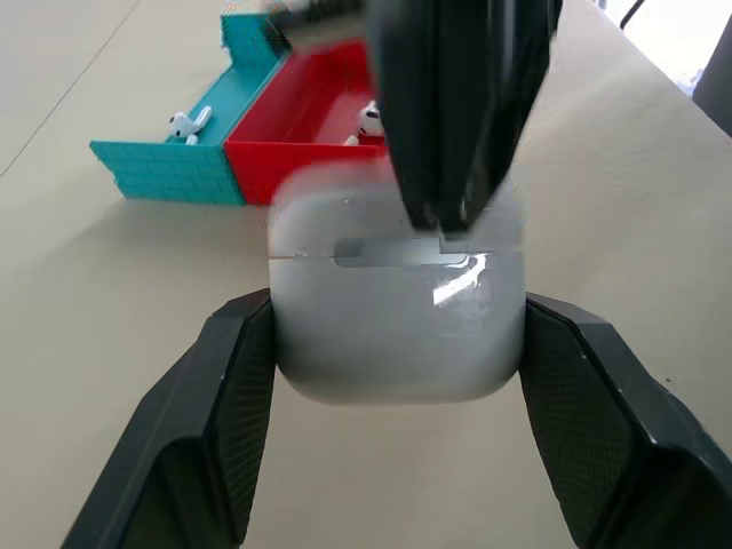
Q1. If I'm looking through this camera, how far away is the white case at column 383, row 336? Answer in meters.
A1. 0.084 m

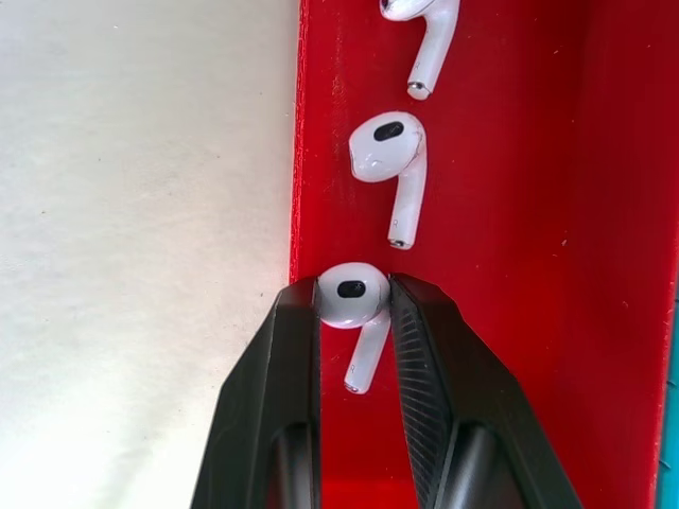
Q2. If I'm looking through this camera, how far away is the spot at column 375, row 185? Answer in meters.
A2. 0.108 m

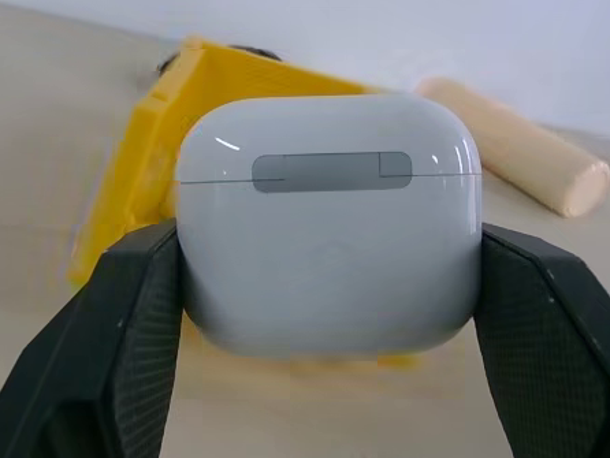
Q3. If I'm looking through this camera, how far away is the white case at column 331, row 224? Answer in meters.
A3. 0.088 m

